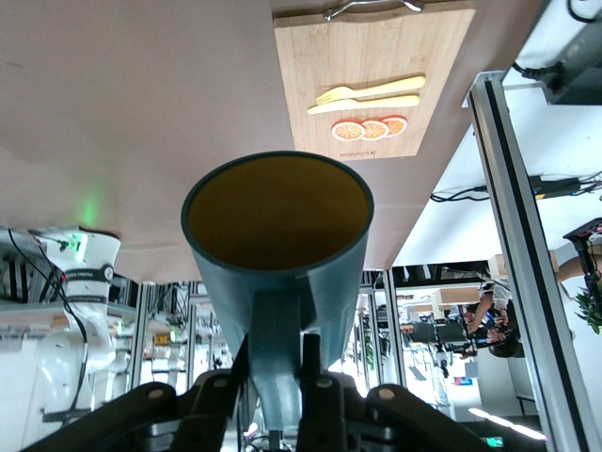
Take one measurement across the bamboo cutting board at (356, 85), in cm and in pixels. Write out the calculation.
Actual size ≈ 23.8 cm
Edges: (285, 93), (447, 77)
Apparent size = √((447 − 285)² + (93 − 77)²) = 163 px
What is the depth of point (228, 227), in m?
0.188
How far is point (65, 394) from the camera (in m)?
0.914
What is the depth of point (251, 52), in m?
0.488
